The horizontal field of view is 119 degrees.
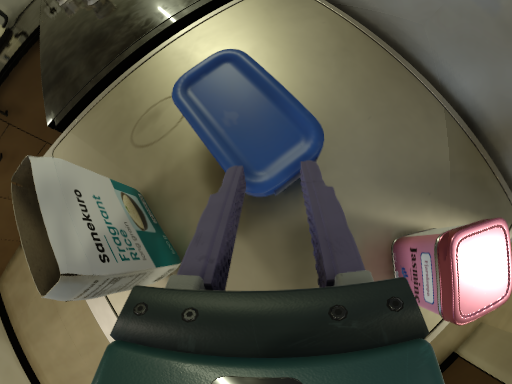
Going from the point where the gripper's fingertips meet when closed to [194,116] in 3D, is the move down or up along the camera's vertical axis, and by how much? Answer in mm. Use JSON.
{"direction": "up", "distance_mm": 64}

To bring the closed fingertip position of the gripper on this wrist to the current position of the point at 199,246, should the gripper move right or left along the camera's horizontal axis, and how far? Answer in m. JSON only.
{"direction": "left", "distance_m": 0.034}

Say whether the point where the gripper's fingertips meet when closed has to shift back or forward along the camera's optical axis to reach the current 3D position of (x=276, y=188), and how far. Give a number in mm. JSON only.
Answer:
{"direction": "forward", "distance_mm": 45}

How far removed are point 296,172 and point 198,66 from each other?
0.163m

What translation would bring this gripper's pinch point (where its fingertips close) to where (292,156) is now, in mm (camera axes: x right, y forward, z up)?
(21, 48, 19)

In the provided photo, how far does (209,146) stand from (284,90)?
0.091 metres

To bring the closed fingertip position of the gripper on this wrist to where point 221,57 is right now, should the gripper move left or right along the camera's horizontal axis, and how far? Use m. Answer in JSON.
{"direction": "left", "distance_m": 0.050}

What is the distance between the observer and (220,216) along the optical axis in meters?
0.113

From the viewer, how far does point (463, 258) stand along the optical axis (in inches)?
5.22

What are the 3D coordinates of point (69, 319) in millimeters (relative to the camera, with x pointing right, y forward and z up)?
(-1219, 1141, -833)

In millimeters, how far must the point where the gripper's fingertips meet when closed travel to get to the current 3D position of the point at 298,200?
113

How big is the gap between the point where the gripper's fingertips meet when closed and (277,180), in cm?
4.4

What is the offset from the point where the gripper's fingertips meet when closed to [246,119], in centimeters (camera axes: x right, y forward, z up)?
(-2.0, 6.3, 5.8)

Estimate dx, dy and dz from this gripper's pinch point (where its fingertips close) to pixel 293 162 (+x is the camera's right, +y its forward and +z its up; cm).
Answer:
(2.1, 4.5, 1.4)

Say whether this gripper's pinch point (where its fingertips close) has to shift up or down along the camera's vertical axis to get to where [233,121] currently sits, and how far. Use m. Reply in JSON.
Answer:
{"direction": "up", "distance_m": 0.056}

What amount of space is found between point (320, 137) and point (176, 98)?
15.4 centimetres

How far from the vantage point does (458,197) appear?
0.806 ft

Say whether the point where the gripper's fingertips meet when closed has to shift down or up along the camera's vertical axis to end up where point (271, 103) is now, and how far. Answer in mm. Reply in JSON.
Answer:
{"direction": "up", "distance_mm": 74}

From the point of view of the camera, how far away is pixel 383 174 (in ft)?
0.871

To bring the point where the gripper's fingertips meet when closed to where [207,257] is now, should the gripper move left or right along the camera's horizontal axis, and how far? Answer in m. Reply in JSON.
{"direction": "left", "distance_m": 0.030}
